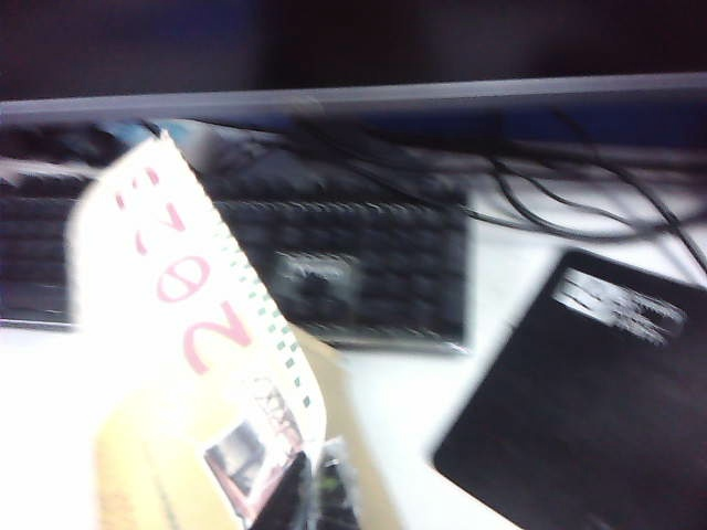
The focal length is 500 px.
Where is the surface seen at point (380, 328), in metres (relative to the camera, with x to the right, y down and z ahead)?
(0.013, 0.042, 0.324)

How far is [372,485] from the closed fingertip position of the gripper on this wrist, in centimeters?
22.5

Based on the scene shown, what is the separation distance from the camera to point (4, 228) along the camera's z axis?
0.41 meters

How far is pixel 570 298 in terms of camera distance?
36.8cm

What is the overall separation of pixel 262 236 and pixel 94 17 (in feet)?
0.55

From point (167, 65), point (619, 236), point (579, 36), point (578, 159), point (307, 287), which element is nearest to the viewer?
point (579, 36)

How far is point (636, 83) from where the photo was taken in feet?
0.91

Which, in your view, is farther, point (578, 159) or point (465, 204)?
point (578, 159)

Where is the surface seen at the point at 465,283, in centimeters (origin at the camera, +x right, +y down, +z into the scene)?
(7.1, 1.3, 33.6)

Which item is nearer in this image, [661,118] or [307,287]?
[307,287]

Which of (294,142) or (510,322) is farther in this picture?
(294,142)

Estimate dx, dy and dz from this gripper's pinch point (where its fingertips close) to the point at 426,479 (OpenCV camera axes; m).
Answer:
(0.049, 0.091, 0.203)

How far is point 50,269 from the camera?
0.38 meters

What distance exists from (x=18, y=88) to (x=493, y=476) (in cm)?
37.7

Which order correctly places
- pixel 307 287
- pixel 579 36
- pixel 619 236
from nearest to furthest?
1. pixel 579 36
2. pixel 307 287
3. pixel 619 236

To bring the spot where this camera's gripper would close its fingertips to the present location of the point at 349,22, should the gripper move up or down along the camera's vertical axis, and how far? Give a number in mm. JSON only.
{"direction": "up", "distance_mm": 166}

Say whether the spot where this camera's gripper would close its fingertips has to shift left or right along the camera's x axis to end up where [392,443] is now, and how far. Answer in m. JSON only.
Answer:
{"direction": "right", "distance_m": 0.029}

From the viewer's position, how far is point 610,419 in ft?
1.02

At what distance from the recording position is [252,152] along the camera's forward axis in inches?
18.23

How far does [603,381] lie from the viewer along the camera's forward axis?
1.073 feet

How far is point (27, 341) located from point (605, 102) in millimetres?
432

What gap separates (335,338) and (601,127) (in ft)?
1.02

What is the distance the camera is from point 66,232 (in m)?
0.40

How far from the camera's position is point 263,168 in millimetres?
443

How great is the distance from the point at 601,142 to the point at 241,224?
326mm

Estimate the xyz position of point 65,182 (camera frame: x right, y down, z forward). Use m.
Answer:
(-0.254, -0.070, 0.435)

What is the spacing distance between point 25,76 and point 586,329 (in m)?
0.40
